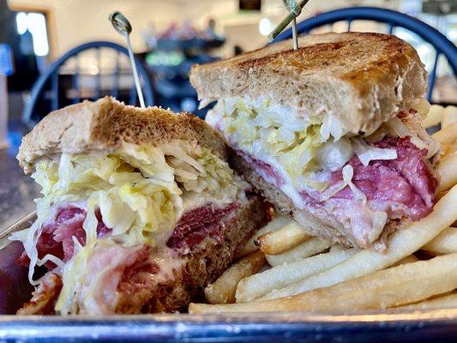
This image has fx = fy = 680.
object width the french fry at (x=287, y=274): 0.9 centimeters
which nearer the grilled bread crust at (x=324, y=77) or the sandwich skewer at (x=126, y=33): The grilled bread crust
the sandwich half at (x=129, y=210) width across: 10.1 centimeters
